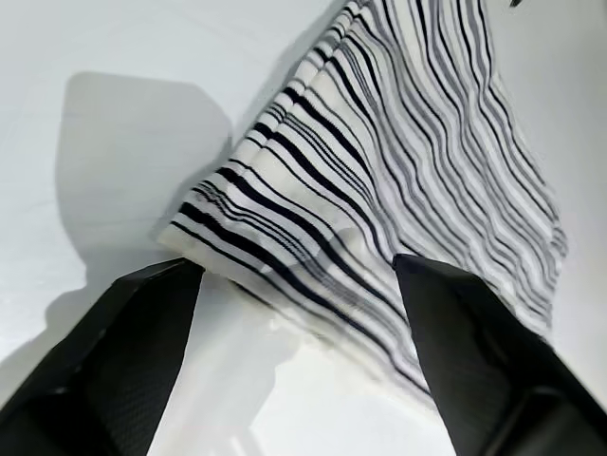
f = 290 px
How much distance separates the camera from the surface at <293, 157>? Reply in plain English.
The surface at <293, 157> sits about 4.4 inches away.
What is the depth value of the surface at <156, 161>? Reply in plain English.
About 3.9 inches.
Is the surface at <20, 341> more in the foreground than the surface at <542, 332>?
yes
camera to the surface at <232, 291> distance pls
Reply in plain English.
4.2 inches from the camera.
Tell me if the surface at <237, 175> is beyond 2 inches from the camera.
yes
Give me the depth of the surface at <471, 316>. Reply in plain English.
The depth is 2.4 inches.
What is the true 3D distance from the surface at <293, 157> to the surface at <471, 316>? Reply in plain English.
Straight line: 3.2 inches.
